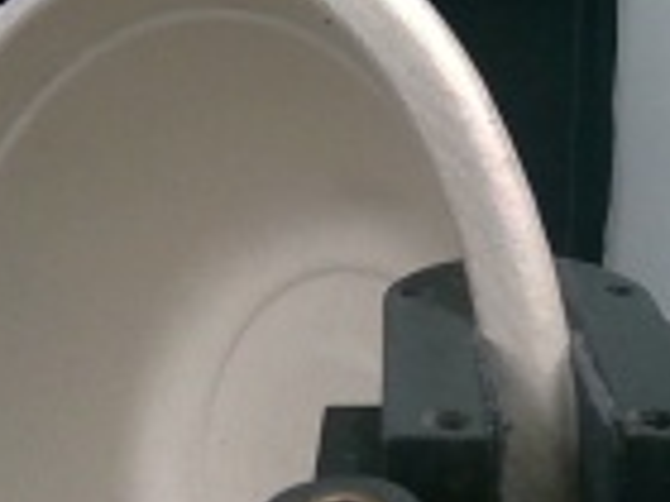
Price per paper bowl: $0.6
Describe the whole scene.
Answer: A pale, off-white bowl fills much of the view, with its inside facing the camera. Its rim sits between two dark grey gripper fingers at the lower right. Behind it on the right are a black area and a light grey area.
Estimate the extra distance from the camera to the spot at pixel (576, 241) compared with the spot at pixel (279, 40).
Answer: 1675 millimeters
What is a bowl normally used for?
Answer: Holding or serving food
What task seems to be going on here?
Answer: The gripper seems to be picking up or holding a bowl by its rim.
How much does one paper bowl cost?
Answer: One paper bowl costs $0.6.
